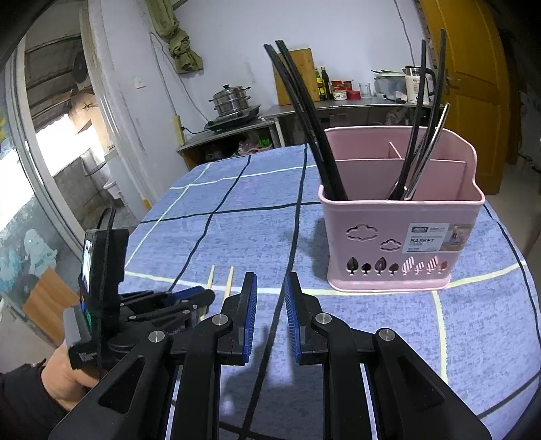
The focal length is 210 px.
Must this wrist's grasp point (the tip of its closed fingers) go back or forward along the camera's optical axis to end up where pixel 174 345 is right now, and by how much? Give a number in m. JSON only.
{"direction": "back", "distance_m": 0.064}

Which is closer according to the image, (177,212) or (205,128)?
(177,212)

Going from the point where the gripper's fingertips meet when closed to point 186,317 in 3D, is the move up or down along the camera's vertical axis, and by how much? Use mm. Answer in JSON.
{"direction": "down", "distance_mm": 44}

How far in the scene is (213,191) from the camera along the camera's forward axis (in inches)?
18.49

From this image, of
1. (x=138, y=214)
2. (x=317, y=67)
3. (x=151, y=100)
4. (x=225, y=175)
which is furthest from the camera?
(x=138, y=214)

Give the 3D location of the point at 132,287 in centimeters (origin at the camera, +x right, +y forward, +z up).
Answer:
(-23.1, 28.6, -10.1)

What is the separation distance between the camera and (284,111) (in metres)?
1.104

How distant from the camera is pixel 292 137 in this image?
1421 mm

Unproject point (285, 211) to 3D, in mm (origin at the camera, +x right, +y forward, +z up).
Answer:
(26, 329, 25)

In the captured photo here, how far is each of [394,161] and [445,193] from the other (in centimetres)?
6.6

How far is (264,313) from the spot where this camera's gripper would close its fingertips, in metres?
0.093

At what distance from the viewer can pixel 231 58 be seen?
1.227 metres

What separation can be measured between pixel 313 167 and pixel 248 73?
1.407m

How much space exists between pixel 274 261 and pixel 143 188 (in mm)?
1356

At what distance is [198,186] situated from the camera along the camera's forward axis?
20.61 inches

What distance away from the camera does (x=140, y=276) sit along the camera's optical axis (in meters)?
0.304

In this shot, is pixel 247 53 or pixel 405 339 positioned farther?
pixel 247 53

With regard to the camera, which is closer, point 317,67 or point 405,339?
point 405,339

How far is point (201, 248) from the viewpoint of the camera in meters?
0.321

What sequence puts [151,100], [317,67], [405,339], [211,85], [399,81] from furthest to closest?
[211,85] > [317,67] > [151,100] > [399,81] > [405,339]

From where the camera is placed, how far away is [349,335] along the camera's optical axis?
0.215 feet

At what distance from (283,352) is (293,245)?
0.140 meters

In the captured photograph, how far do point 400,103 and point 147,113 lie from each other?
155.2 centimetres

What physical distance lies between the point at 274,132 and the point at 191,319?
1.201 meters

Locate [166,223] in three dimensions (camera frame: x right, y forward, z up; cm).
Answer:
(-22.2, 41.3, 0.8)

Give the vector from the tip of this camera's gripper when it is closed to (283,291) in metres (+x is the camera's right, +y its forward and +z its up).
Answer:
(0.015, 0.091, -0.033)

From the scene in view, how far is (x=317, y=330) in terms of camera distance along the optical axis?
0.073 metres
